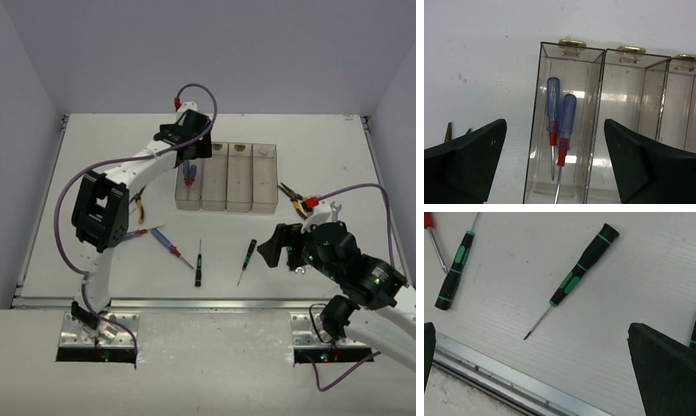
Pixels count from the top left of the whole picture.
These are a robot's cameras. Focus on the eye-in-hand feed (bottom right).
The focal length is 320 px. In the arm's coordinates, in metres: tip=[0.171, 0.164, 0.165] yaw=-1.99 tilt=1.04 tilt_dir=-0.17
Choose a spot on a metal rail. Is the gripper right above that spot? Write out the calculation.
Metal rail: pixel (538, 382)
Going straight down, the gripper lands at: (605, 331)
Error right in the image ≈ -0.072 m
Error up in the image ≈ -0.053 m
Image right, in the arm's axes = (cos(yaw), sin(yaw)) = (cos(-1.99), sin(-1.99)) = (-0.407, -0.913)
Image up, in the arm's axes = (-sin(yaw), cos(yaw)) = (0.913, -0.407)
Move = error right × image right + error up × image up = -0.072 × (-0.407, -0.913) + (-0.053) × (0.913, -0.407) = (-0.019, 0.087) m
Target = tip + move = (0.171, 0.164) + (-0.019, 0.087) = (0.152, 0.251) m
Length of the move = √((-0.019)² + 0.087²) = 0.089 m
Lined up (within 0.02 m)? 0.089 ≥ 0.02, so no
